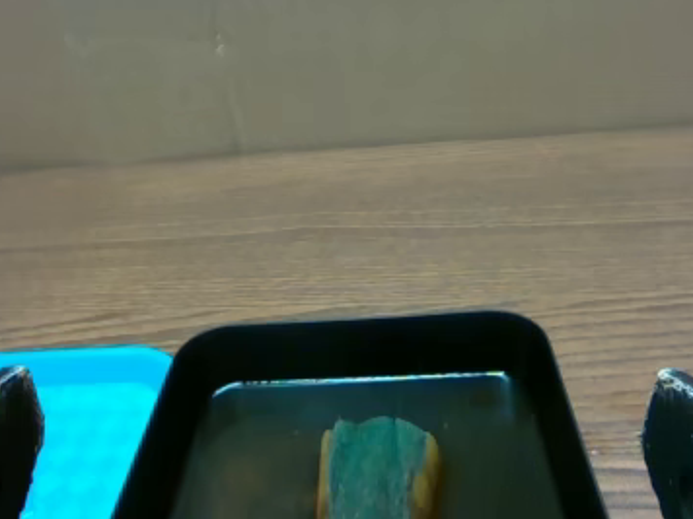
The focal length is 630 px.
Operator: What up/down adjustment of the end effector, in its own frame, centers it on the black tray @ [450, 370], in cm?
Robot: down: 17
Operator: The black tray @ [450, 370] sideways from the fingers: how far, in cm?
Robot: right: 6
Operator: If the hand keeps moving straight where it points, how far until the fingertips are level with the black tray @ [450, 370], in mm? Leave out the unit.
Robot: 193
